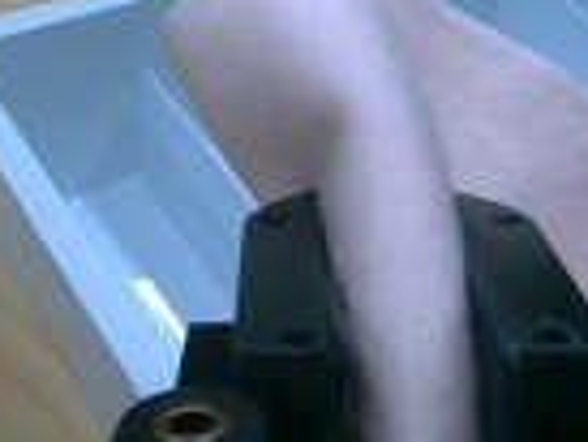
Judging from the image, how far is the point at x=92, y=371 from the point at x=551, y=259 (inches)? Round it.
8 inches.
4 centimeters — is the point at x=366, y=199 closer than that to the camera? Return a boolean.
False
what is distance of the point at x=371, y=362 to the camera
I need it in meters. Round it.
0.09 meters.
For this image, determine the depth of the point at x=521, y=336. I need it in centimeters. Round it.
7 centimeters.
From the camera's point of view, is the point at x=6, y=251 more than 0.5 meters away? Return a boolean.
False
